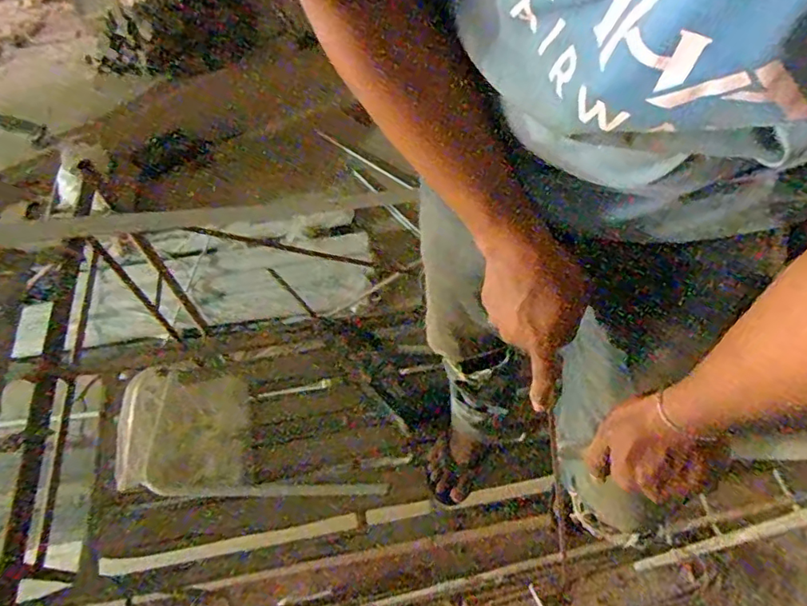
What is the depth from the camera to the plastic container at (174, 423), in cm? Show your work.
Opposite edges: (116, 428), (250, 428)
Real size across the view ≈ 27.0 cm
Size in pixels = 250 - 116 = 134 px
Focal length ≈ 530 px
Distance from the camera = focal length × real size / size in pixels = 530 × 27.0 / 134 = 106.8 cm
